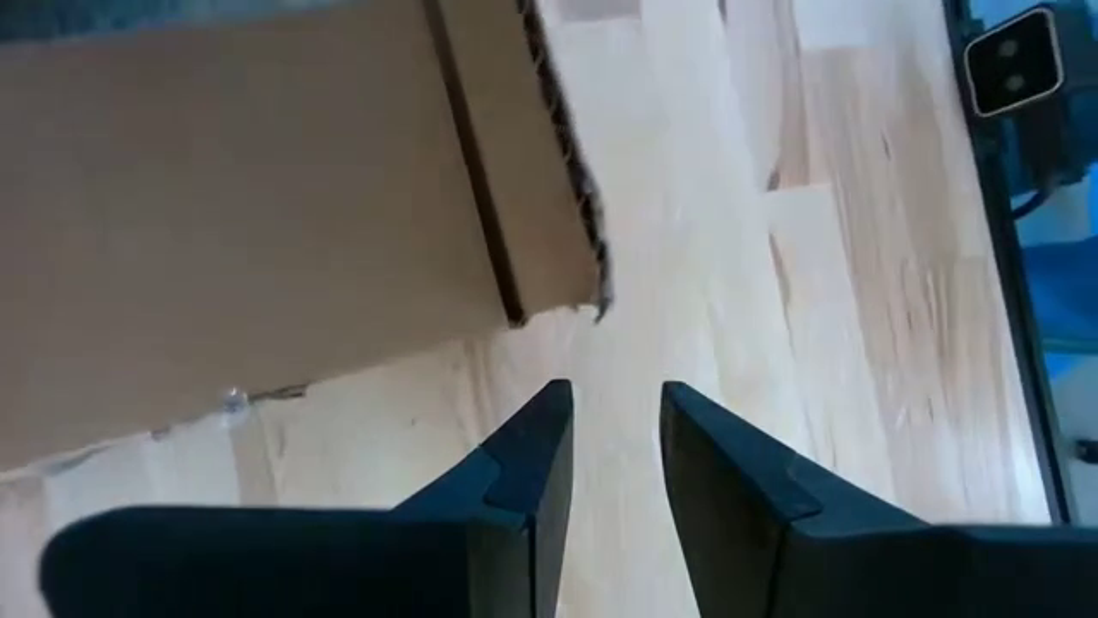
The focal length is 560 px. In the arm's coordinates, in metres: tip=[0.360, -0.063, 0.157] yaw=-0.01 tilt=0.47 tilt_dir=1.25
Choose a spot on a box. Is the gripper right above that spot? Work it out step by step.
Box: at (299, 199)
Going straight down, the gripper lands at: (527, 386)
Error right in the image ~ -0.104 m
Error up in the image ~ 0.086 m
Image right, in the arm's axes = (cos(yaw), sin(yaw)) = (cos(-0.01), sin(-0.01)) = (1.000, -0.010)
Image up, in the arm's axes = (-sin(yaw), cos(yaw)) = (0.010, 1.000)
Move = error right * image right + error up * image up = -0.104 * (1.000, -0.010) + 0.086 * (0.010, 1.000) = (-0.103, 0.087) m
New position = tip + move = (0.360, -0.063) + (-0.103, 0.087) = (0.257, 0.024) m
Distance to move = sqrt((-0.103)**2 + 0.087**2) = 0.135 m
Lined up (within 0.02 m)? 0.135 >= 0.02, so no
